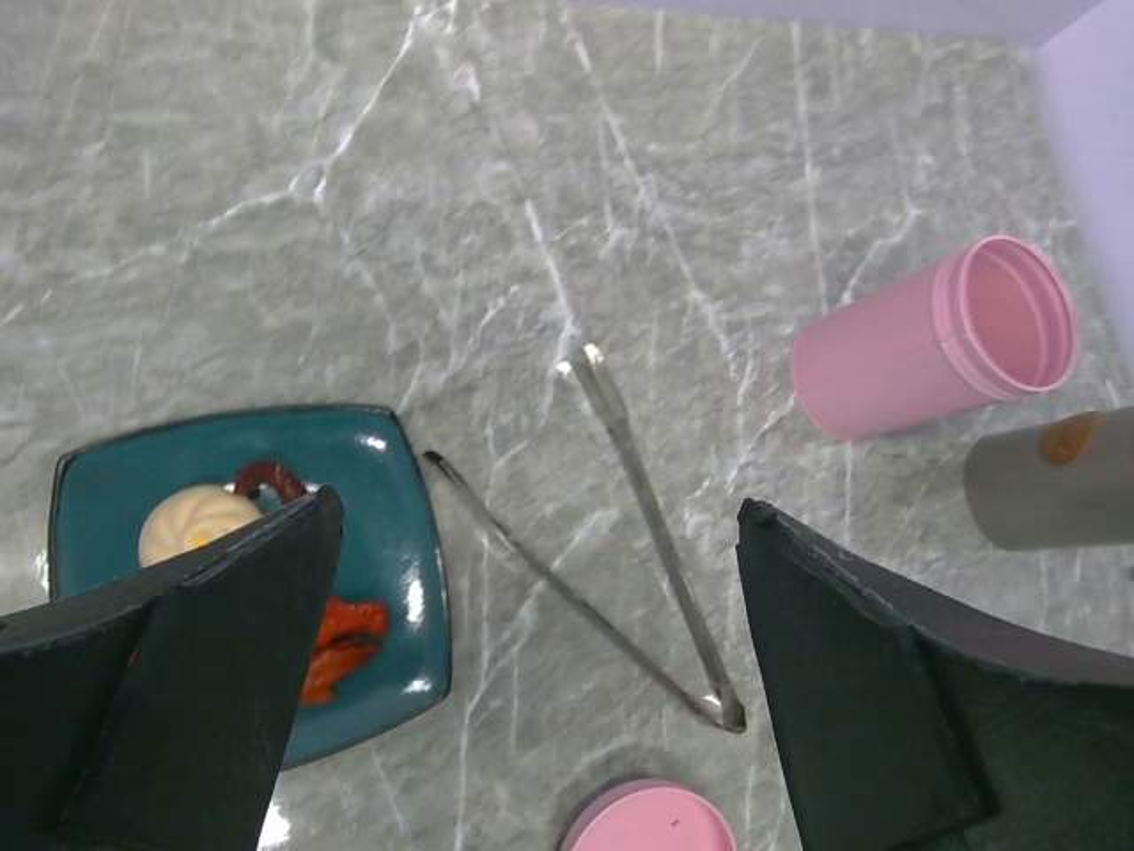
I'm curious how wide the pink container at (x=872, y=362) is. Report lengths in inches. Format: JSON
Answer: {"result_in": 3.7}
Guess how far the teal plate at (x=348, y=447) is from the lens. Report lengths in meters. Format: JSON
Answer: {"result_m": 0.392}
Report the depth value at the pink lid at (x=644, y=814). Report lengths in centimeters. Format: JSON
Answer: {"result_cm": 42.0}
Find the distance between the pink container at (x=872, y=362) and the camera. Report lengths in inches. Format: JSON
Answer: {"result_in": 18.9}
